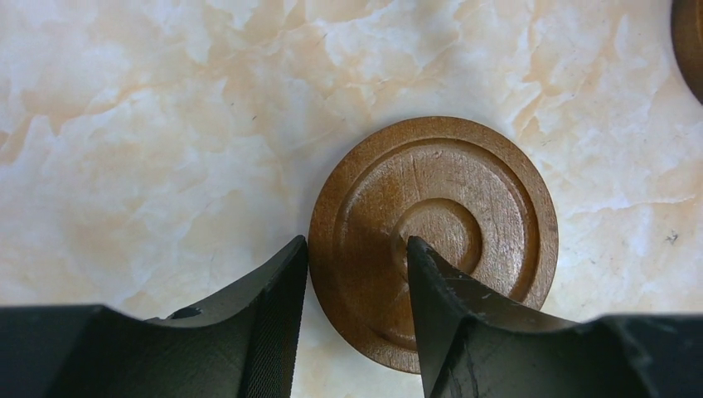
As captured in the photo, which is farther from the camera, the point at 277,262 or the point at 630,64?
the point at 630,64

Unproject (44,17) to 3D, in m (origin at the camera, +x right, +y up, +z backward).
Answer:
(-0.122, 0.071, -0.138)

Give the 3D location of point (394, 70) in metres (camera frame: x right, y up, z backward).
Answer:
(0.016, 0.056, -0.156)

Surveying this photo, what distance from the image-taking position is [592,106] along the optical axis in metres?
0.17

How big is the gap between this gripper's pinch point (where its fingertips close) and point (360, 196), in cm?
2.1

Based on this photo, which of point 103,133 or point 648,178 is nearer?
point 103,133

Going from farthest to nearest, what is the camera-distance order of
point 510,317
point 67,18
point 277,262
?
point 67,18
point 277,262
point 510,317

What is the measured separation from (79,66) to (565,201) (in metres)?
0.22

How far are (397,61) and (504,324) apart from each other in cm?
12.5

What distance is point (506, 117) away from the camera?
0.537 feet

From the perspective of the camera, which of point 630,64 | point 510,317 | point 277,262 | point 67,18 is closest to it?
point 510,317

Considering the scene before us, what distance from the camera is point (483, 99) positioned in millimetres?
162

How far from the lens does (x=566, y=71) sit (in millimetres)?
167

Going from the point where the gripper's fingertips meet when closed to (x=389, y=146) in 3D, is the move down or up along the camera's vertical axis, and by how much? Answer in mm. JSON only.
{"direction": "up", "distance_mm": 42}

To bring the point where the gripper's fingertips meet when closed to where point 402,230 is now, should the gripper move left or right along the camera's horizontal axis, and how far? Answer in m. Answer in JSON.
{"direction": "right", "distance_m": 0.020}

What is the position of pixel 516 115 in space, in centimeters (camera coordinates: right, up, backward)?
(7.3, 3.8, -16.4)

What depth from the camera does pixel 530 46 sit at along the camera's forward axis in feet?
0.54

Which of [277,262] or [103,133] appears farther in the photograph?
[103,133]

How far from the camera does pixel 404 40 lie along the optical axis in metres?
0.16

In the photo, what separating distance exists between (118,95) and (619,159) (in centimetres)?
22.6

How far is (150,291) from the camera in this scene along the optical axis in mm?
146

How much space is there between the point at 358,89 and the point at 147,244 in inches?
4.29

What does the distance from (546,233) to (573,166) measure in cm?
3.6

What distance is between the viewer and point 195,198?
0.484ft

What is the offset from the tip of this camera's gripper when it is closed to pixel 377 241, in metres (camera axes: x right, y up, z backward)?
(0.009, 0.001, -0.005)

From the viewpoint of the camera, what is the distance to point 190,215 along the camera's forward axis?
0.484ft

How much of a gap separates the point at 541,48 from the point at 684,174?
0.319ft
